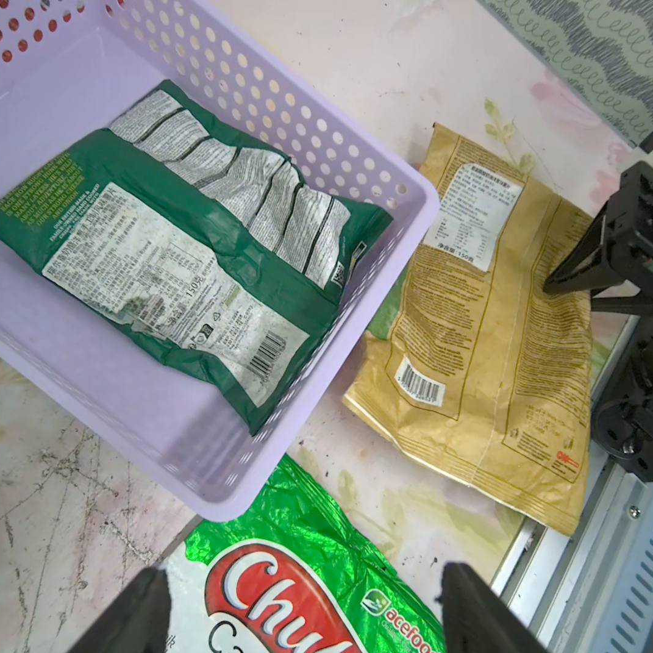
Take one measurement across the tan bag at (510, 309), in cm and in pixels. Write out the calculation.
True size ≈ 27.7 cm
Edges: (454, 479), (550, 191)
Size in pixels = √((550 - 454)² + (479 - 191)²) = 304 px
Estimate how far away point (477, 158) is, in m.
0.396
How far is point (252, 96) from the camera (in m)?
0.326
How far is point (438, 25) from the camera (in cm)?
46.7
